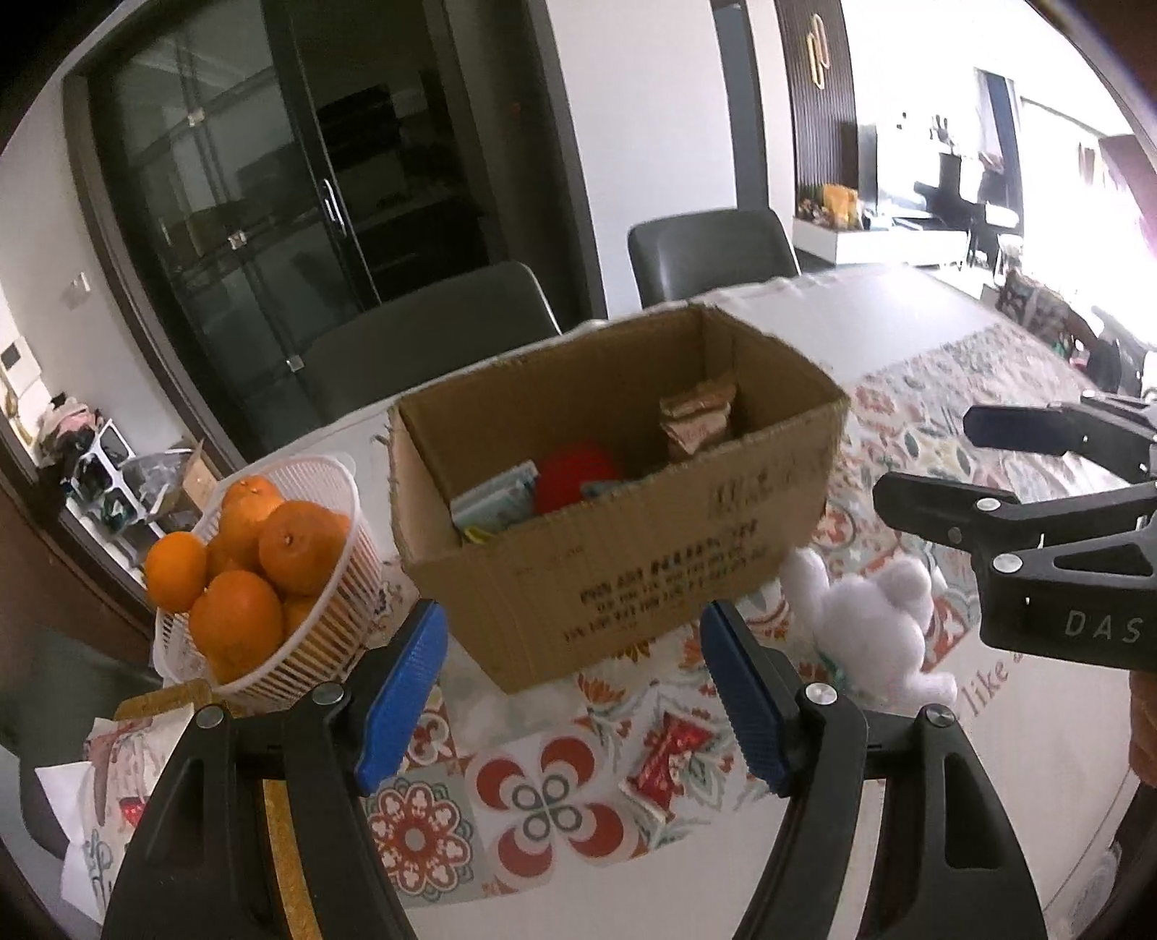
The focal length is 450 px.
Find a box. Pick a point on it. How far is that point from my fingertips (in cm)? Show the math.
Where the fingertips would meet: pixel (572, 607), depth: about 13.1 cm
Box: pixel (572, 586), depth: about 20.6 cm
Ahead = object depth - fingertip depth = 20.6 - 13.1 = 7.5 cm
Right of the fingertips: about 0.0 cm
Down from the fingertips: about 0.9 cm
Total distance = sqrt(ahead^2 + right^2 + down^2) = sqrt(7.5^2 + 0.0^2 + 0.9^2) = 7.6 cm
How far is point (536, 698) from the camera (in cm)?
27.2
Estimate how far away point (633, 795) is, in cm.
20.4
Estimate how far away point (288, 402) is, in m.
1.368
